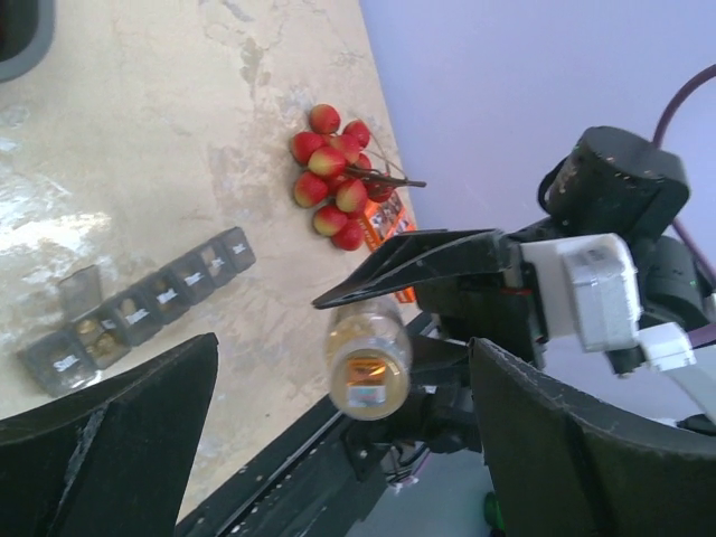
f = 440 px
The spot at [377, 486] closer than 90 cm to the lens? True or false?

true

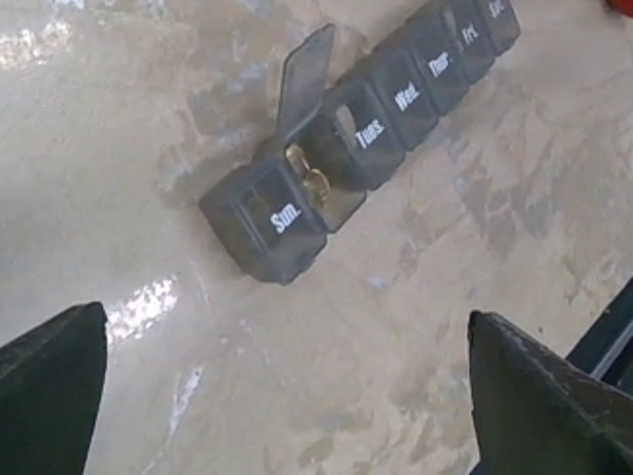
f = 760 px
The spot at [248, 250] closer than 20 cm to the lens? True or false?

false

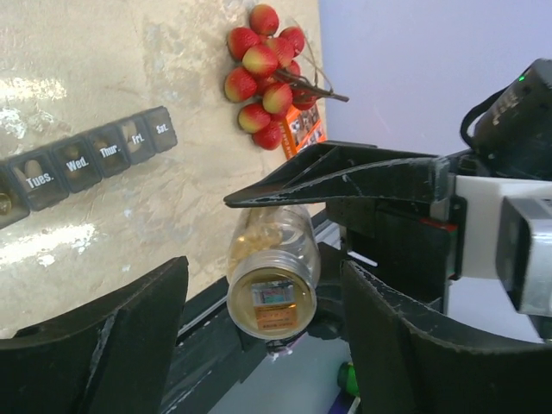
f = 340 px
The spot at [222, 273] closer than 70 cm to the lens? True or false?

true

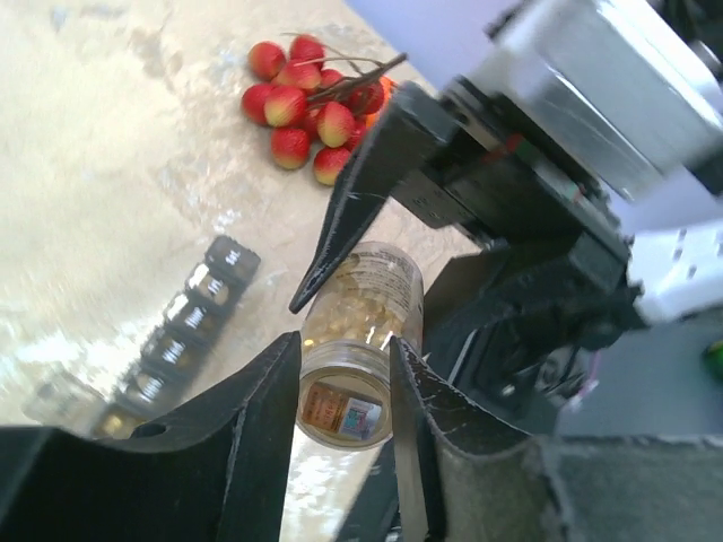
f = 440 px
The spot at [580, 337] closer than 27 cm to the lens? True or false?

false

